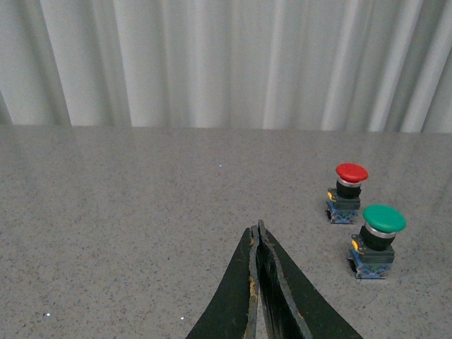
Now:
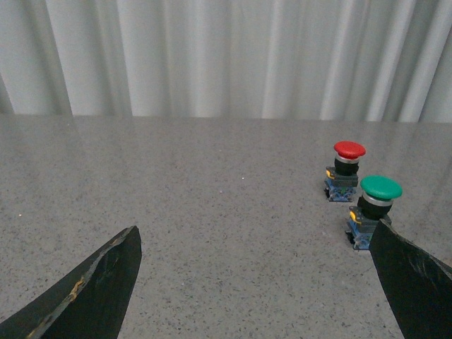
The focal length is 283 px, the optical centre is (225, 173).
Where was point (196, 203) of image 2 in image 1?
[196, 225]
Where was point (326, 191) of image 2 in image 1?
[328, 212]
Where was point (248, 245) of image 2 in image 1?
hidden
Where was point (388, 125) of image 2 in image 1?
[390, 136]
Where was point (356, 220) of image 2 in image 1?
[358, 251]
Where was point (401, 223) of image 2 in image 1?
[404, 248]
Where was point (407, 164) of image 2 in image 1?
[409, 180]
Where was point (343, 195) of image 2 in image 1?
[345, 218]
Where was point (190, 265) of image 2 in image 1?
[189, 297]
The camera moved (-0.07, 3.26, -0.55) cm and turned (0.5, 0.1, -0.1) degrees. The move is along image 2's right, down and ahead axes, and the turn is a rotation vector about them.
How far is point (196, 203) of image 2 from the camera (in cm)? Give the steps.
Same point in image 1: (196, 225)
Lens distortion: small
Corrected for the turn = (196, 225) rotated by (-0.5, -0.1, 0.1) degrees = (195, 228)
Disparity in y = 228 - 203 = 25 px
Pixels from centre = 228 - 173 = 55 px
Depth = (focal length * move down - pixels from centre * move ahead) / disparity = (283 * 3.26 - 55 * (-0.55)) / 25 = (922.58 - (-30.25)) / 25 = 952.83 / 25 = 38.1 cm
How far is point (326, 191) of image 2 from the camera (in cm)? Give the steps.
Same point in image 1: (328, 212)
Lens distortion: small
Corrected for the turn = (328, 212) rotated by (-0.5, -0.1, 0.1) degrees = (327, 215)
Disparity in y = 215 - 191 = 24 px
Pixels from centre = 215 - 173 = 42 px
Depth = (focal length * move down - pixels from centre * move ahead) / disparity = (283 * 3.26 - 42 * (-0.55)) / 24 = (922.58 - (-23.1)) / 24 = 945.68 / 24 = 39.4 cm
